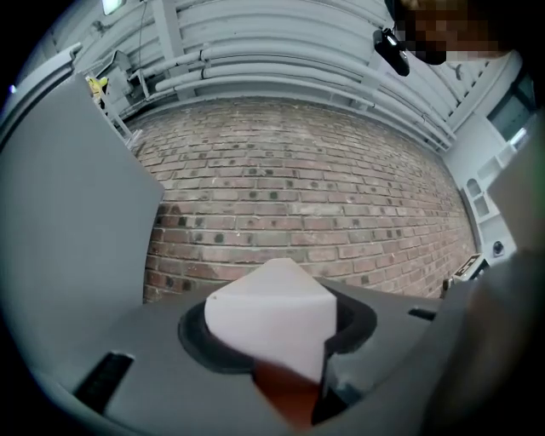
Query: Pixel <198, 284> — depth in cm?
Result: 36.6 cm.
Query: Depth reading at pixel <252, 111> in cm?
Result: 75.9 cm.
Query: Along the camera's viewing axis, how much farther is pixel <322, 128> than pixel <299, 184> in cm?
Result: 19.5 cm.
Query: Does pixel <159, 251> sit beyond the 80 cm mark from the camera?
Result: No.
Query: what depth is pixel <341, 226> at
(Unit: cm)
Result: 48.5 cm.
